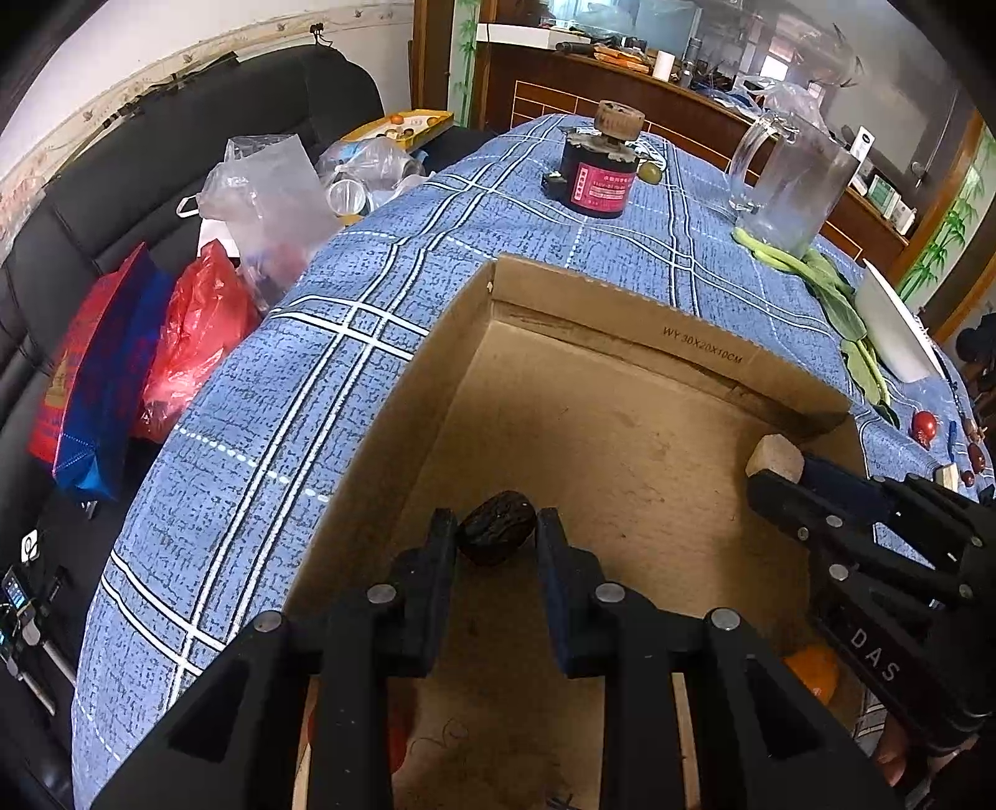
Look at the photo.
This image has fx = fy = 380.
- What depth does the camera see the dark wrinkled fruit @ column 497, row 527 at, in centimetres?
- About 11.5 centimetres
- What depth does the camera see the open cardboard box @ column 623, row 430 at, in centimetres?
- About 15.7 centimetres
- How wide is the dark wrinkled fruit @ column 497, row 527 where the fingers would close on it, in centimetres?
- About 1.9 centimetres
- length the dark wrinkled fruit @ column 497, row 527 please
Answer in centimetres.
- About 2.8 centimetres
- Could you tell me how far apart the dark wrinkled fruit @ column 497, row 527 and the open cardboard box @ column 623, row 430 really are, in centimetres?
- About 7.4 centimetres
